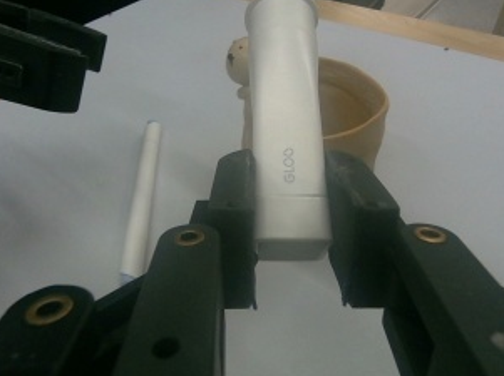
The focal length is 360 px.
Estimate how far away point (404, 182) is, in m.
0.241
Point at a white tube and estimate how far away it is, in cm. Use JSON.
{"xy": [288, 117], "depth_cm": 9.2}
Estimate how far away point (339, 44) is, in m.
0.380
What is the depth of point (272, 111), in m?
0.092
